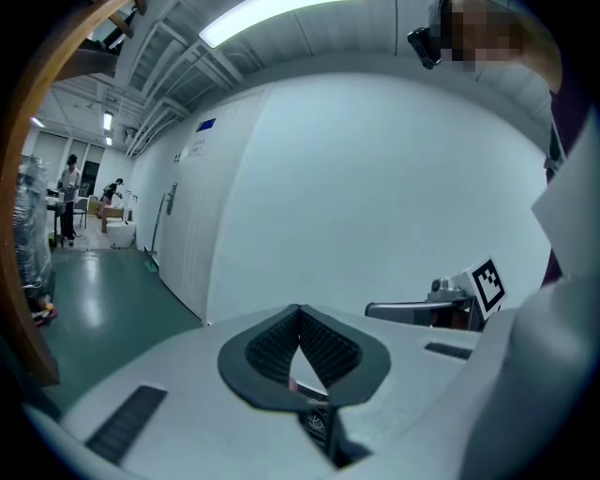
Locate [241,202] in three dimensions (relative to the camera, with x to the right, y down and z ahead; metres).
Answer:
(-0.379, -0.229, 0.860)

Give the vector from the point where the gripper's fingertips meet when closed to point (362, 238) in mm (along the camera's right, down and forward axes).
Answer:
(278, -52, 511)

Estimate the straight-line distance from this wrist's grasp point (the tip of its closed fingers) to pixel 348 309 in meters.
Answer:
0.635

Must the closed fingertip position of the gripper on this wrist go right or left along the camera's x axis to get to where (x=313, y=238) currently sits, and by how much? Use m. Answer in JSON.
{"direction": "right", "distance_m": 0.058}

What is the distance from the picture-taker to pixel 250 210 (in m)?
0.832

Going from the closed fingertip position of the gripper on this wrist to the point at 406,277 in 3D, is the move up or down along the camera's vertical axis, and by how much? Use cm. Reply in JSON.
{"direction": "down", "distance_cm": 12.3}

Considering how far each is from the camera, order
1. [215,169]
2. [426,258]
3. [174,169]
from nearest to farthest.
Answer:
[426,258] → [215,169] → [174,169]

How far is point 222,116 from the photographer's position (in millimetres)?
1019

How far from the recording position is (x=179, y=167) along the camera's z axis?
4.015ft

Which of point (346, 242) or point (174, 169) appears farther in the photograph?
point (174, 169)

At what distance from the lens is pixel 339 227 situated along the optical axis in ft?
2.157

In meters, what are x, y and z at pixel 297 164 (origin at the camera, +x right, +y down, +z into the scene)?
(-0.015, -0.415, 0.741)

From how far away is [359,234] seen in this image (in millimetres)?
627

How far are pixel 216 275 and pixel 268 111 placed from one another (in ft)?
4.210

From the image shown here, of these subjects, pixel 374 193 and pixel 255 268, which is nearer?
pixel 374 193

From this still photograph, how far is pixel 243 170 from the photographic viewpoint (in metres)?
0.871

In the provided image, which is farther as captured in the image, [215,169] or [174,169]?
[174,169]

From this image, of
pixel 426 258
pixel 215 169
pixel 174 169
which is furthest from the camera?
pixel 174 169

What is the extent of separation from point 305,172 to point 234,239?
0.598 meters

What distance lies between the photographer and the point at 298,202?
28.76 inches

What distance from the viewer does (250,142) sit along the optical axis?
86.7cm

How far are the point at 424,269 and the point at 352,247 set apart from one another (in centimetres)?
35.6

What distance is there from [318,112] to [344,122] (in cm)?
19.2

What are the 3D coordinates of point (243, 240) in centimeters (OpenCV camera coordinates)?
(-35.4, 1.3, 84.4)

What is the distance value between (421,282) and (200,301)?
1537 millimetres

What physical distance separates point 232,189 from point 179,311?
1.275 meters

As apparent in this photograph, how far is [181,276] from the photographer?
3.672ft
